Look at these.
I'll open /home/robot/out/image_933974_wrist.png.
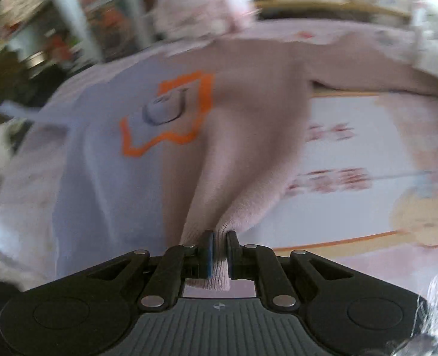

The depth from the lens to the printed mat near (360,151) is twenty-one centimetres.
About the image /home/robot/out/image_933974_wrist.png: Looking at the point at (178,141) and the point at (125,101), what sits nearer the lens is the point at (178,141).
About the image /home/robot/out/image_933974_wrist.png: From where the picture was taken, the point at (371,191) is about eighteen centimetres away.
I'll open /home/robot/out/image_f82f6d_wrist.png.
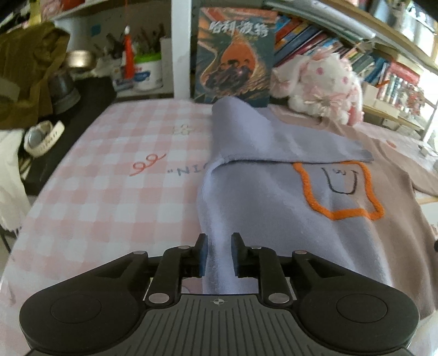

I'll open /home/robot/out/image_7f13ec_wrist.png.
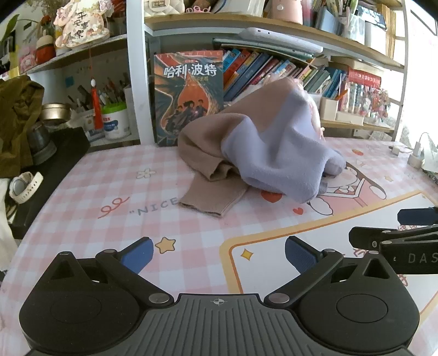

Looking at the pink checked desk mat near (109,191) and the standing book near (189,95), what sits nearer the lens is the pink checked desk mat.
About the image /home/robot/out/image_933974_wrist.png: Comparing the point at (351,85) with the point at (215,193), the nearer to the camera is the point at (215,193).
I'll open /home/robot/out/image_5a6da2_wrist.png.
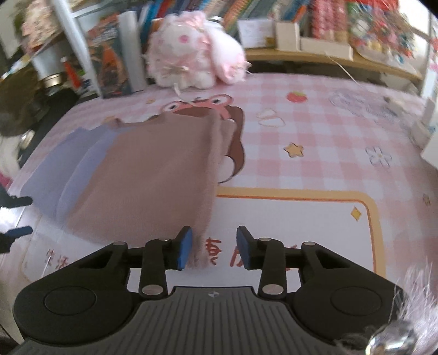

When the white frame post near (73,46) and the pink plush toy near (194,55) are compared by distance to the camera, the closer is the pink plush toy.
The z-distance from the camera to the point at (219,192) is twenty-three centimetres.
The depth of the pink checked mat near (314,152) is twenty-three centimetres.
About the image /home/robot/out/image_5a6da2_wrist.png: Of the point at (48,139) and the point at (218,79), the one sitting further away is the point at (48,139).
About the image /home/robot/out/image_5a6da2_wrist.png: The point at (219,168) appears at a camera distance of twenty-five centimetres.
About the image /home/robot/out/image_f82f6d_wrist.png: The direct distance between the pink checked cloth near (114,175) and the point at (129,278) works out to twenty-two centimetres.
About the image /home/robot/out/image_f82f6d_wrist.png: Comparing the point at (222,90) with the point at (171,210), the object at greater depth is the point at (222,90).
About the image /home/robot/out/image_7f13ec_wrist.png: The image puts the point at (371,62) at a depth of fifty-one centimetres.
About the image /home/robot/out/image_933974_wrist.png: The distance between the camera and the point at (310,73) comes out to twenty-seven centimetres.
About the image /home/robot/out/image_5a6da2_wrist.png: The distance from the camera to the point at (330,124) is twenty-six centimetres.
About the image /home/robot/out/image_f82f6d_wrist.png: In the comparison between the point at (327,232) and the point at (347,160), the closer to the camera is the point at (327,232).
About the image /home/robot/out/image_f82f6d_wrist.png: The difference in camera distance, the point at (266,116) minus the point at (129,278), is thirty-one centimetres.
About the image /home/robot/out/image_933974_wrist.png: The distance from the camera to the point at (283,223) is nineteen centimetres.
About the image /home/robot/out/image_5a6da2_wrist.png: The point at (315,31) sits thirty-two centimetres from the camera.
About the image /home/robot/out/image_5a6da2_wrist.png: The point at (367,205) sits seventeen centimetres from the camera.
